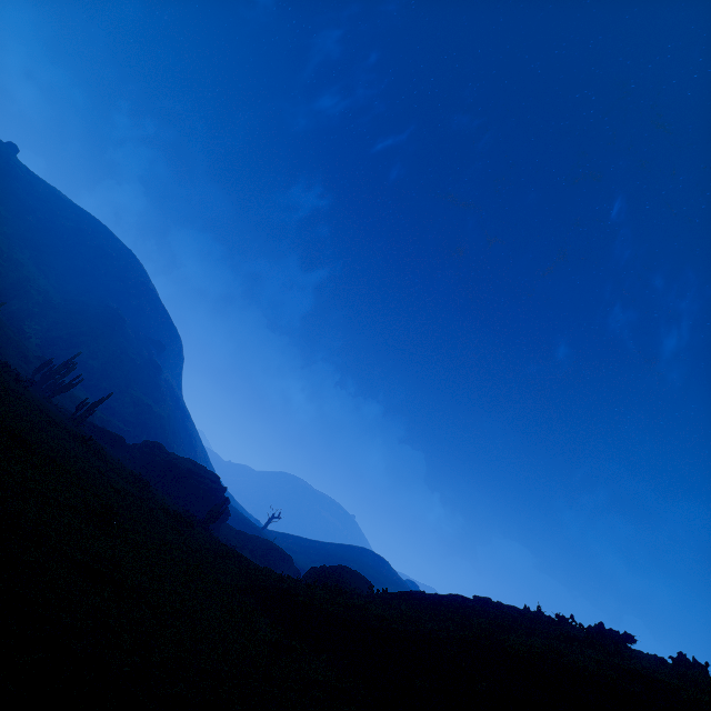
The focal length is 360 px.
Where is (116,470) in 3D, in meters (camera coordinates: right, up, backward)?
(-12.71, -6.10, -18.88)

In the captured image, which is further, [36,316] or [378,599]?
[36,316]

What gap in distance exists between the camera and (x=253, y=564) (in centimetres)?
1463

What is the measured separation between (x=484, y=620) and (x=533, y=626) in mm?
1931

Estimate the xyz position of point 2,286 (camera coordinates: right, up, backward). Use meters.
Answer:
(-63.07, 12.41, -63.56)

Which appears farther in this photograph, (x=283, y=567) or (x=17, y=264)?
(x=17, y=264)

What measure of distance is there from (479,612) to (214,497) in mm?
38793

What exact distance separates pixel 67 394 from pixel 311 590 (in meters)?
57.8

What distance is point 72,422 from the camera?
3088 cm

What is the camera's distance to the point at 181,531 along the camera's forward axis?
46.8 feet

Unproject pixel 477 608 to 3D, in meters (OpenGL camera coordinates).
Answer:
(4.55, -9.45, -13.30)

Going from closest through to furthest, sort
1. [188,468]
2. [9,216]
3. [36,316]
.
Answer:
1. [188,468]
2. [36,316]
3. [9,216]

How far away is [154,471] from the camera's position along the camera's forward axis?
3944 centimetres

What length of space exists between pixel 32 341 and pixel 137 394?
19.8 metres

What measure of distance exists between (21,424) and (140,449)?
38.0 m

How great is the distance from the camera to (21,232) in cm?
7881

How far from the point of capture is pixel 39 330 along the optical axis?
65.4 metres

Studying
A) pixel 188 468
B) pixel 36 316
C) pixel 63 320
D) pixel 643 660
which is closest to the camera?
pixel 643 660

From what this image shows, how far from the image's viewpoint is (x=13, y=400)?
13727mm

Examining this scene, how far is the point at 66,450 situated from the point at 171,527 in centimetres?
464

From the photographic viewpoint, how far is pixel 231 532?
49938 mm

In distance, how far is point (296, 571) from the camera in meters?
49.3

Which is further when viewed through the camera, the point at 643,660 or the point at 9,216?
the point at 9,216
